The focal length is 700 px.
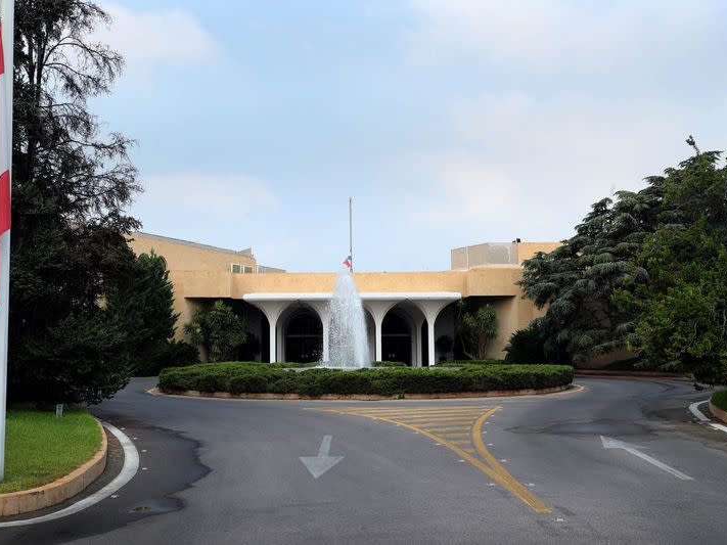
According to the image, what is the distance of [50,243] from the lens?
15449 millimetres

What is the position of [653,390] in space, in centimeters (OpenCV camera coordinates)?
(1126, 456, 2757)

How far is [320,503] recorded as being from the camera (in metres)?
7.82

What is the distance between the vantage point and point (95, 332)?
15.6 meters

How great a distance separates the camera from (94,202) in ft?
56.4

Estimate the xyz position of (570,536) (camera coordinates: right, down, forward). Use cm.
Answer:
(186, 238, 640)

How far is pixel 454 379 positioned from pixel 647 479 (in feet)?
48.0

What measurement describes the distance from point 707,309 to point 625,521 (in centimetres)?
940

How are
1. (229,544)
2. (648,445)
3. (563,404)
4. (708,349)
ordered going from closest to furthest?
1. (229,544)
2. (648,445)
3. (708,349)
4. (563,404)

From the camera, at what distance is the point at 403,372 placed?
23.8 metres

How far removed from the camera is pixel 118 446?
12559mm

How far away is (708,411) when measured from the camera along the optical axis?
18.4 metres

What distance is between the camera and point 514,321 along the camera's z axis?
4372 cm

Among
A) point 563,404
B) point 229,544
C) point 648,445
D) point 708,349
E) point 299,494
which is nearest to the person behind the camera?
point 229,544

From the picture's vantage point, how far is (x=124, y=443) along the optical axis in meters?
12.9

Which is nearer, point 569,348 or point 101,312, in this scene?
point 101,312

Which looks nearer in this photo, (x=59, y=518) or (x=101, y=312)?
(x=59, y=518)

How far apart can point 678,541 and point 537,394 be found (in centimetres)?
1979

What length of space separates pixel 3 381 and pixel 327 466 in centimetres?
452

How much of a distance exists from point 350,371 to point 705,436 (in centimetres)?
1260

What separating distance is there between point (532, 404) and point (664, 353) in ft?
18.2

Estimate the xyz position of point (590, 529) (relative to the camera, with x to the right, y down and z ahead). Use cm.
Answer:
(213, 241, 666)
